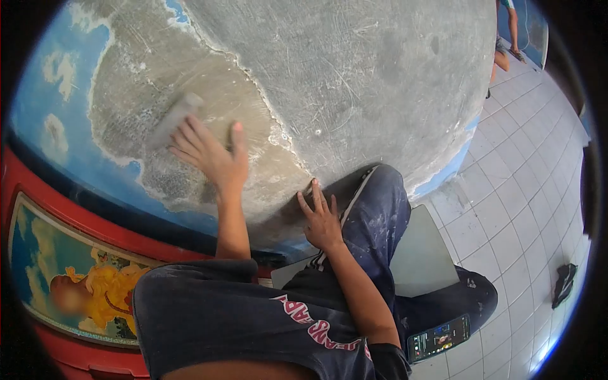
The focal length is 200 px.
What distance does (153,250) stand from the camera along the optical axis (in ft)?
1.246

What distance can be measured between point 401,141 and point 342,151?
0.598 ft

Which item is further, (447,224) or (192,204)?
(447,224)

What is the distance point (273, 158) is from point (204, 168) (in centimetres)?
14.3

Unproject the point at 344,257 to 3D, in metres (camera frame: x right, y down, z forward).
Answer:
(0.097, 0.141, 0.389)

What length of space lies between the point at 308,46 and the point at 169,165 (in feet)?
1.081

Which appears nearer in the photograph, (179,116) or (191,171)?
(179,116)

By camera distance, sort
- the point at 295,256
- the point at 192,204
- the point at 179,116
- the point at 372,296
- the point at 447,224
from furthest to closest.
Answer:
the point at 295,256 > the point at 447,224 > the point at 192,204 > the point at 372,296 > the point at 179,116

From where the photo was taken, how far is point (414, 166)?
59.8cm

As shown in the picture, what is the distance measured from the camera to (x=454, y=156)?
24.75 inches

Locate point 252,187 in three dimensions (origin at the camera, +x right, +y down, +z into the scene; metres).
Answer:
(-0.114, -0.009, 0.467)

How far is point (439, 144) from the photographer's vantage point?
1.710 feet

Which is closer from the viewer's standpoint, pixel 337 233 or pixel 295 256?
pixel 337 233

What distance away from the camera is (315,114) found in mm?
332

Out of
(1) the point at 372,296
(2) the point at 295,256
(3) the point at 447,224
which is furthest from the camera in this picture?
(2) the point at 295,256

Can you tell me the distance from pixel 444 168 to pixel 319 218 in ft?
2.163

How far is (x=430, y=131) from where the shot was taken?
45.2 cm

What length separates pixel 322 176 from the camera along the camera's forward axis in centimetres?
50.3

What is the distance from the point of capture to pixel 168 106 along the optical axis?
0.748ft

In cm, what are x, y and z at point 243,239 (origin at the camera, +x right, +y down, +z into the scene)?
(-11.3, 9.8, 37.6)

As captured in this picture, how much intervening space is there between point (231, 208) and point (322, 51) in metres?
0.307

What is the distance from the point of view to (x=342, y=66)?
10.09 inches

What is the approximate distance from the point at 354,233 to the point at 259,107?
33.9 cm
